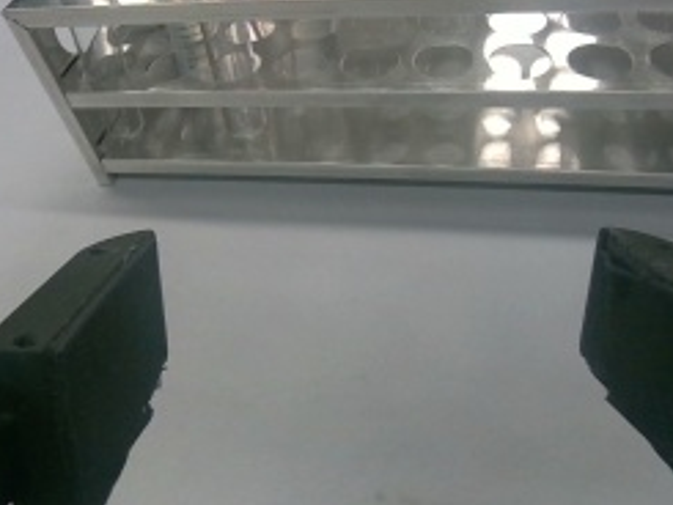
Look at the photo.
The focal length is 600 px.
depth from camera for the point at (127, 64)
Around 0.197 metres
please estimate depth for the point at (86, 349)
Around 0.073 metres
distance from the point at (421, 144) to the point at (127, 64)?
Around 0.100 metres
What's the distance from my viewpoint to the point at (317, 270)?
Around 0.193 metres
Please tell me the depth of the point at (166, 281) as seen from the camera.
Around 0.200 metres
